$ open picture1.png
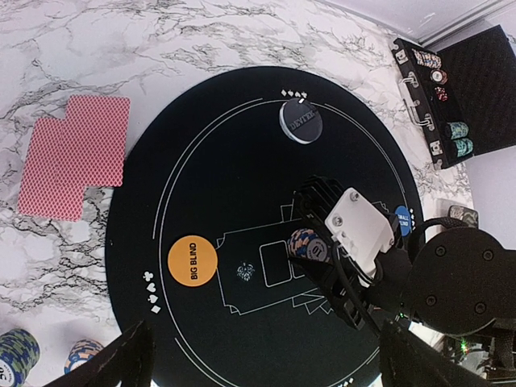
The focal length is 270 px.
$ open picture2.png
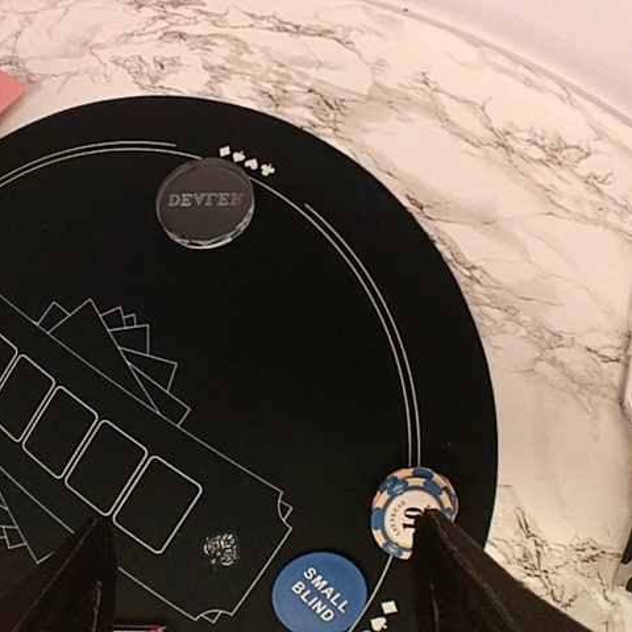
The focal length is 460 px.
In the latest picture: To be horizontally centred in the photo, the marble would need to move left.
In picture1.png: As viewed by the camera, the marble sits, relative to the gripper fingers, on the left.
